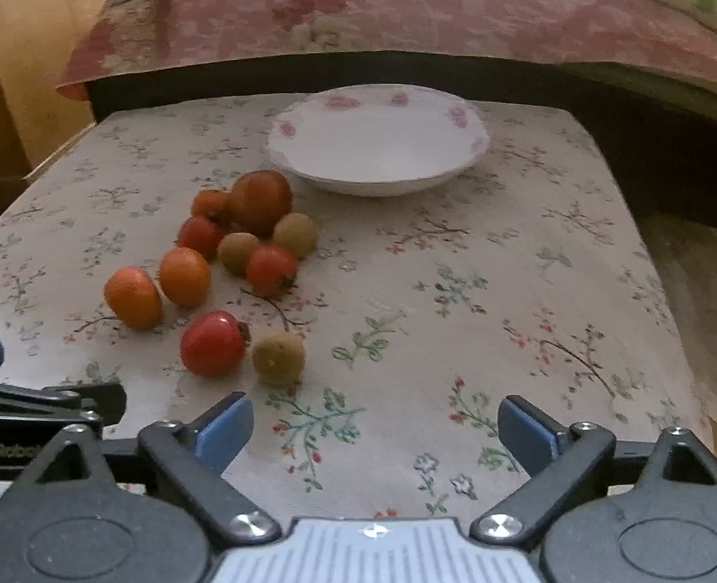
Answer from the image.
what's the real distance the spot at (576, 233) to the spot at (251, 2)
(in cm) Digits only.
41.4
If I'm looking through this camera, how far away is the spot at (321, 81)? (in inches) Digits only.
17.1
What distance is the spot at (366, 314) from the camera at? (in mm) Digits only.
234
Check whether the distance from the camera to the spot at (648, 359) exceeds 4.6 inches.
yep
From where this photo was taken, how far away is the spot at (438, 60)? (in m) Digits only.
0.394
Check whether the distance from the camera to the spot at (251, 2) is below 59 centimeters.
yep
